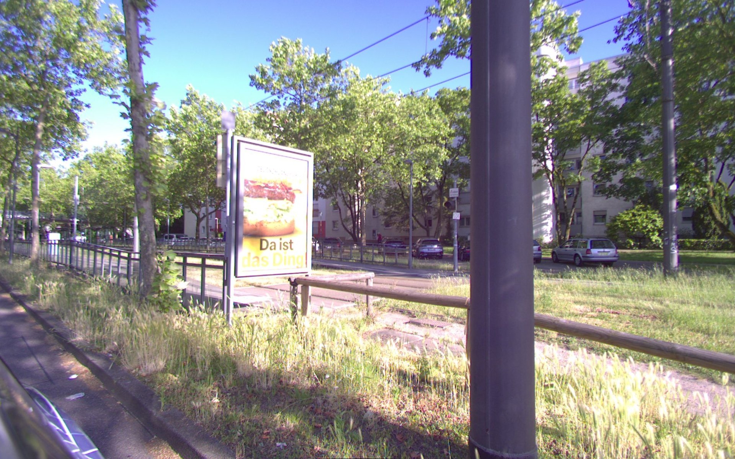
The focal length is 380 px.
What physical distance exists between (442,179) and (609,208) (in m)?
16.6

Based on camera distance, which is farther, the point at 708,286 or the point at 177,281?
the point at 708,286

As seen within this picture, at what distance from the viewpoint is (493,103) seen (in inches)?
77.0

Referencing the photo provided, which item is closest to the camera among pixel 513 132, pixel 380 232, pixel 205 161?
pixel 513 132

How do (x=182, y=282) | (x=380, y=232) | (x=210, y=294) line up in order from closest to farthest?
(x=182, y=282) → (x=210, y=294) → (x=380, y=232)

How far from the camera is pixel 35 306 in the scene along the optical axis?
740 centimetres

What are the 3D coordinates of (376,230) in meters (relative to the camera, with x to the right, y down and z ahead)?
(2.06, 0.32, 53.72)

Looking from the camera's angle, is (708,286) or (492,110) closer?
(492,110)

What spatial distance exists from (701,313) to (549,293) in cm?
323

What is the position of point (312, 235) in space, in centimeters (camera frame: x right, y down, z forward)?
(-81, 12, 634)

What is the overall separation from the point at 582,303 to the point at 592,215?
35616 mm

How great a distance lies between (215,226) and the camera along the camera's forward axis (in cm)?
7770

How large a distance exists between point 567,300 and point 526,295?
3.34ft

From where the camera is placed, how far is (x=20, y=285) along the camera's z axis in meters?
9.69

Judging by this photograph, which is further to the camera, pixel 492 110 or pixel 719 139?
pixel 719 139

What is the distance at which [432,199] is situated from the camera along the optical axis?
4874cm

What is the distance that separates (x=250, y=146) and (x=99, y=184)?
51.7 metres

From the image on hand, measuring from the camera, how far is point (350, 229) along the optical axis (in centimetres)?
5138

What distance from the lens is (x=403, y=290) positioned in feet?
32.5

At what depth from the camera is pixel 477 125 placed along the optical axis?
2053 millimetres

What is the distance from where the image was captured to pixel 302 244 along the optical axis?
6154 millimetres

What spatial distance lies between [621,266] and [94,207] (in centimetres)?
7466

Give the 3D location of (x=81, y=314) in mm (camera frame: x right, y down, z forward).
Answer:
(-4874, 1455, 6640)
